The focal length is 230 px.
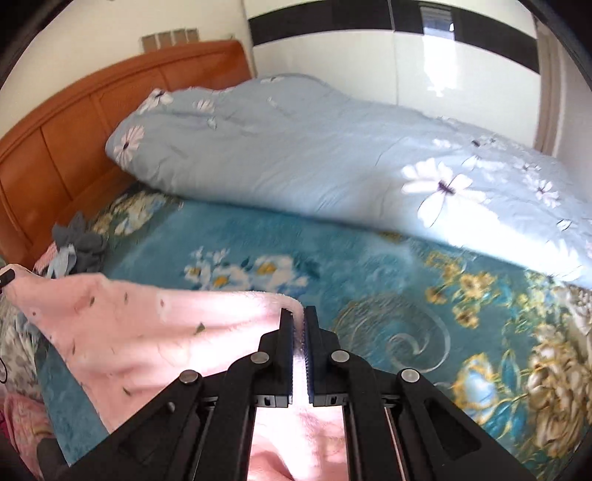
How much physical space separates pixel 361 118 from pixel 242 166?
577 mm

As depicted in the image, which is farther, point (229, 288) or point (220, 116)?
point (220, 116)

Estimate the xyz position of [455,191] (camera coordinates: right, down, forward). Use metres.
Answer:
(0.296, -0.113, 0.332)

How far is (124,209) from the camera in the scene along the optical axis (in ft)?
2.099

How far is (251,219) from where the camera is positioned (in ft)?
1.494

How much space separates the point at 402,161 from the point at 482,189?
7.51 inches

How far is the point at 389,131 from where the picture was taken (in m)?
0.611

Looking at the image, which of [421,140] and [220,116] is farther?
[220,116]

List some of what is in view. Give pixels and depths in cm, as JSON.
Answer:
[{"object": "bed", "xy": [259, 236], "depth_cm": 41.4}, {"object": "teal floral blanket", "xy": [370, 296], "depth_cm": 28.9}]

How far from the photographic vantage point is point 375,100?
1252 millimetres

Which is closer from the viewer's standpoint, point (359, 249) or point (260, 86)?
point (359, 249)

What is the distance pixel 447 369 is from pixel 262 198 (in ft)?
1.412

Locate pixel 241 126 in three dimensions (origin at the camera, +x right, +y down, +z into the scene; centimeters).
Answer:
(-19.6, -46.2, 72.2)

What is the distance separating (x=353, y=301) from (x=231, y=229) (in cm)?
27.9

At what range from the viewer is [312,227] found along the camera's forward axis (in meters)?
0.407

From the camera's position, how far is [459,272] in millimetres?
285

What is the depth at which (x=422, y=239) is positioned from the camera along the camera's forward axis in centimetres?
34.3

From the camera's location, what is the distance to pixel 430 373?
0.199m
